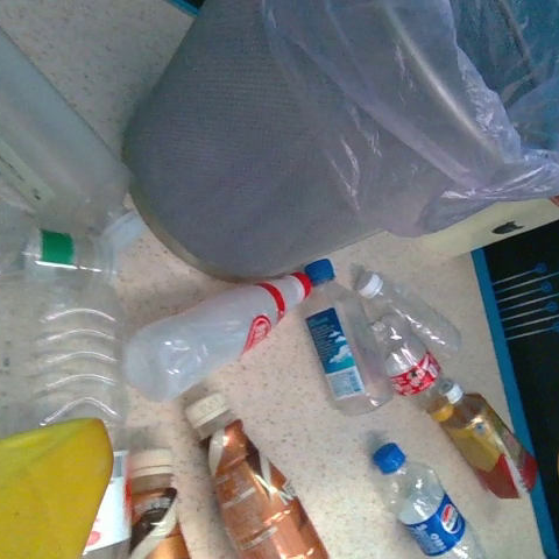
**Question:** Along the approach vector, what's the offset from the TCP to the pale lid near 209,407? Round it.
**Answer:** approximately 20 cm

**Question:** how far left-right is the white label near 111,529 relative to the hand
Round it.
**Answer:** left: 12 cm

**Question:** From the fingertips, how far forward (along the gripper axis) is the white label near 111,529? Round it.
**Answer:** approximately 9 cm

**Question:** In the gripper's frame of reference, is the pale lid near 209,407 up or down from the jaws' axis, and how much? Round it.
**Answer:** down: 17 cm

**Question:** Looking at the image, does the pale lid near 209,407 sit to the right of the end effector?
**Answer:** no

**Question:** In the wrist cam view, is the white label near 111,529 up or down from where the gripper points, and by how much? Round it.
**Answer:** down: 16 cm

